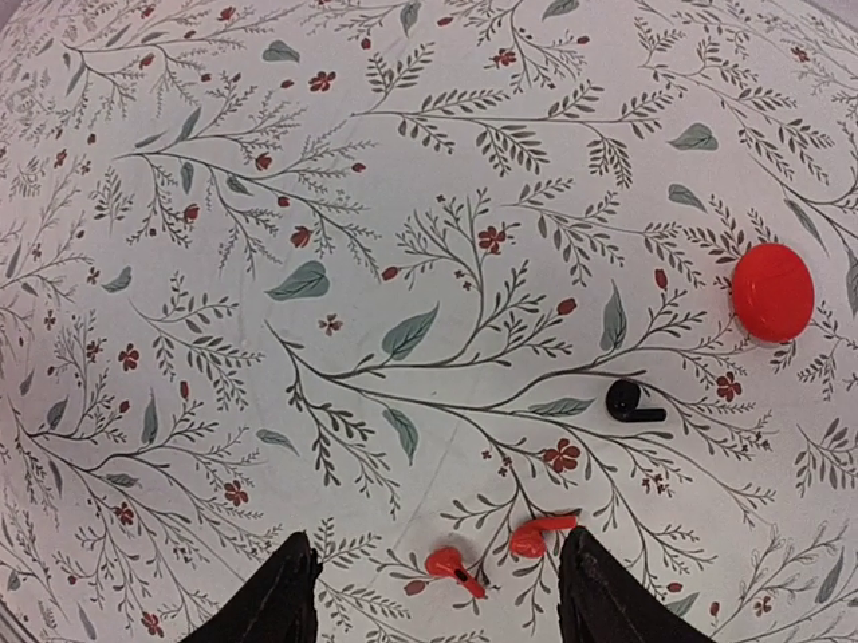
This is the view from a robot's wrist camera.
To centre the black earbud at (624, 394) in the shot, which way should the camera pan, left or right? right
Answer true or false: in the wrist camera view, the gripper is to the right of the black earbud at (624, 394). false
